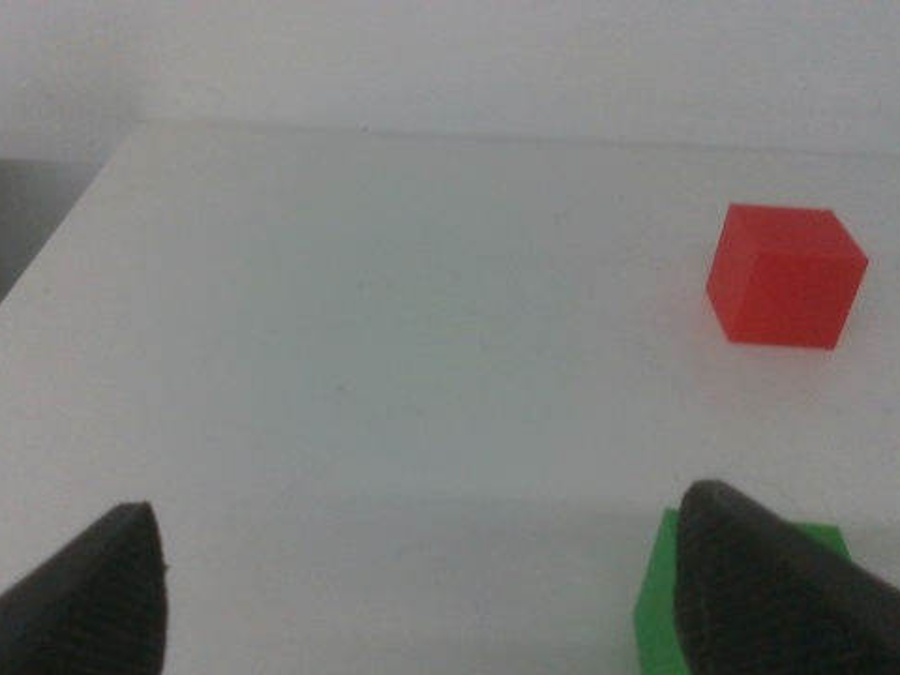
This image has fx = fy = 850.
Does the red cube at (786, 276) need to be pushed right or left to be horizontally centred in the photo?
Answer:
left
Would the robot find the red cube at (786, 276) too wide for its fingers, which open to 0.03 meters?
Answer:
yes
